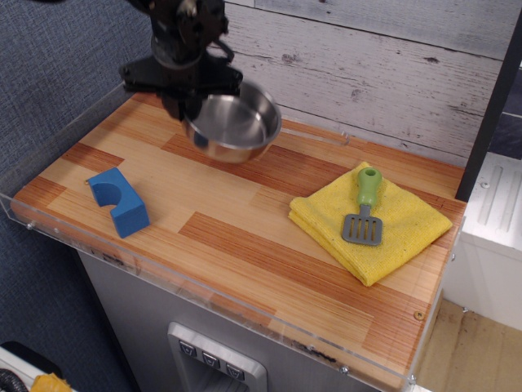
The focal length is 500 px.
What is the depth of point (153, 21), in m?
0.34
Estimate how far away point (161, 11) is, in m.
0.29
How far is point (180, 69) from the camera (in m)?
0.37
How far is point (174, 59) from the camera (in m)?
0.37
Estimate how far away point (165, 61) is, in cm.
36.6
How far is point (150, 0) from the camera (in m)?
0.28
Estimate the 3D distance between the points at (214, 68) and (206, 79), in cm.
1.3
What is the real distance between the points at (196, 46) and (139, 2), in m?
0.07
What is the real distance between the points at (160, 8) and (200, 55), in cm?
8.5
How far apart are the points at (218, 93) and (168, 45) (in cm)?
9.1
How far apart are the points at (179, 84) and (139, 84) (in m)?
0.04
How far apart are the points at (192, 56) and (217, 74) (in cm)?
5.0
